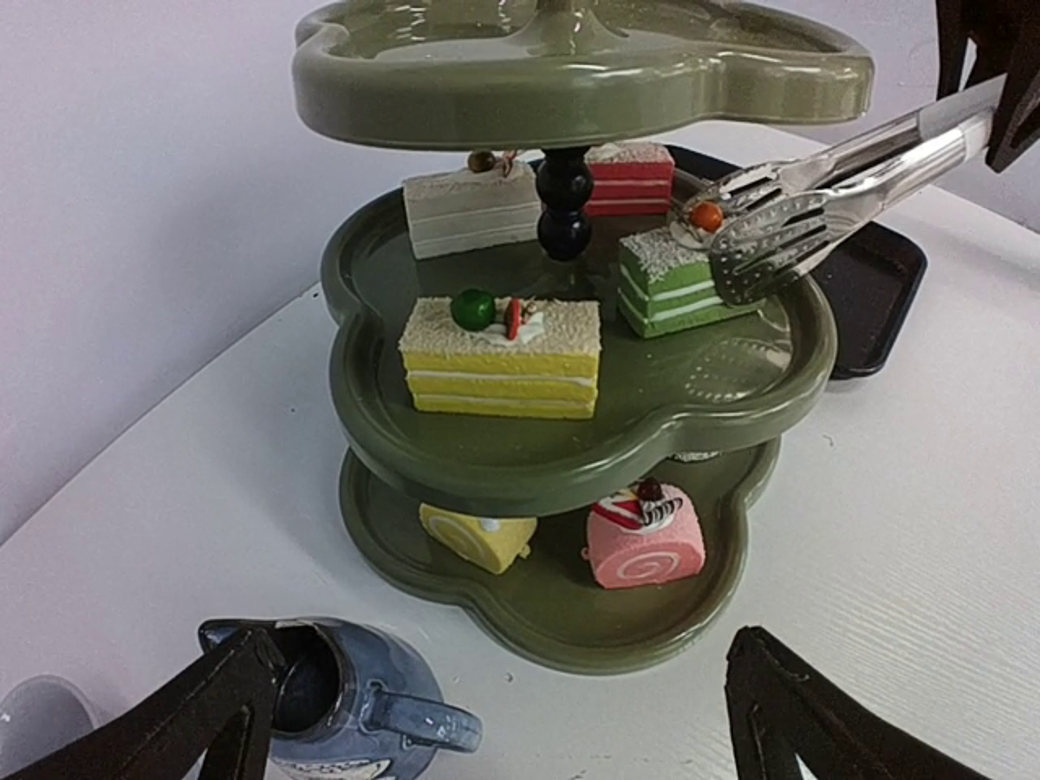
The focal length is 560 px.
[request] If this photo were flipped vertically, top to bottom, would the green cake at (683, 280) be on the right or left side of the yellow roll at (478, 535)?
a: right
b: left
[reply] a
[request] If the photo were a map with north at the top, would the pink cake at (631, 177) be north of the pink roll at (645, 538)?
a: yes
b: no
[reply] a
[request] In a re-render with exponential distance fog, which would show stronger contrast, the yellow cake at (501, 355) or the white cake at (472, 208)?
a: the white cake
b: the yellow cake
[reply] b
